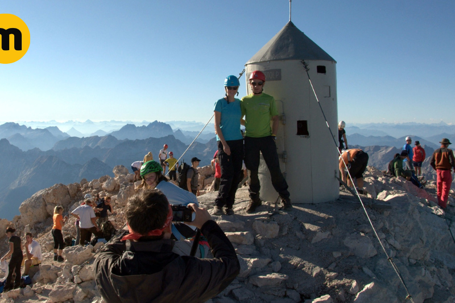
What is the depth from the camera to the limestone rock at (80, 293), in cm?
479.7
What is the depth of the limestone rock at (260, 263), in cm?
446.1
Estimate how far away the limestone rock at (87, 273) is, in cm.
505.1
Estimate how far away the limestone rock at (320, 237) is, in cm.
489.1
